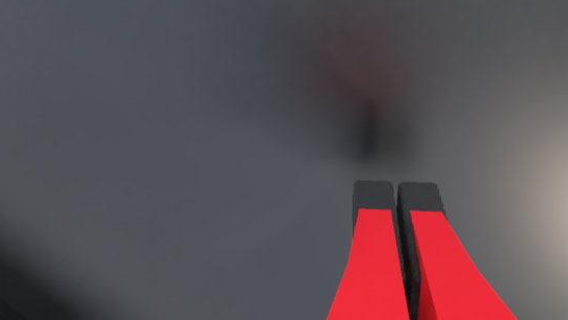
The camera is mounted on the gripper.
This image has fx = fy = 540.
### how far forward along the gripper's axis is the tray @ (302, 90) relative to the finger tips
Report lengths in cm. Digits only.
1.2

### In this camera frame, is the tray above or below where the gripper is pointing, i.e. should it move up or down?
up

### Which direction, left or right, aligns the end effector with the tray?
left

